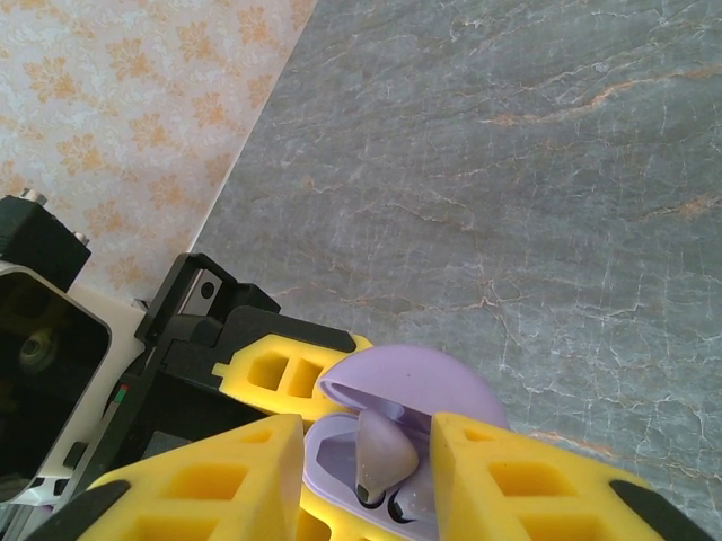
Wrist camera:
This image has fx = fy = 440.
(1) what is distance of the lid at (420, 380) to the camera
Give it in centimetres.
Solution: Measured from the camera, the lid at (420, 380) is 9.5 centimeters away.
(2) Point (688, 56) vs the earbud at (386, 454): how much deeper into the scene is the first? Give it in centimetres.
Solution: The range offset of point (688, 56) beyond the earbud at (386, 454) is 21.4 centimeters.
(3) Estimate depth: point (613, 387). Give it in centimetres.
Solution: In this image, the depth of point (613, 387) is roughly 28.3 centimeters.
(4) distance from camera to point (481, 111)? Give it in centimetres.
Solution: In camera coordinates, point (481, 111) has a depth of 40.5 centimeters.
